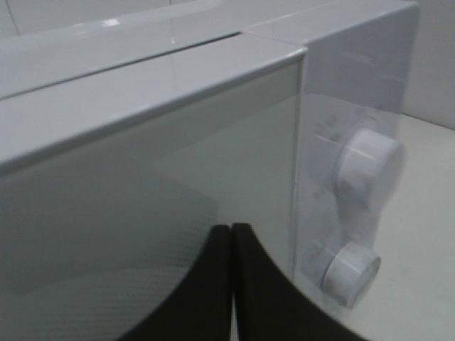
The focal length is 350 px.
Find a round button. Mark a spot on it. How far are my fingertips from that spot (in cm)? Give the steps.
Where the fingertips would meet: at (226, 247), depth ~ 12.1 cm
Round button: at (370, 161), depth ~ 16.6 cm
Ahead = object depth - fingertip depth = 16.6 - 12.1 = 4.5 cm
Right of the fingertips ~ 6.8 cm
Down from the fingertips ~ -2.9 cm
Straight-line distance = sqrt(ahead**2 + right**2 + down**2) = sqrt(4.5**2 + 6.8**2 + (-2.9)**2) = 8.7 cm
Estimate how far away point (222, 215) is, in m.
0.12
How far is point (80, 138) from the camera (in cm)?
8.0
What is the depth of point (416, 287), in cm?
34.0
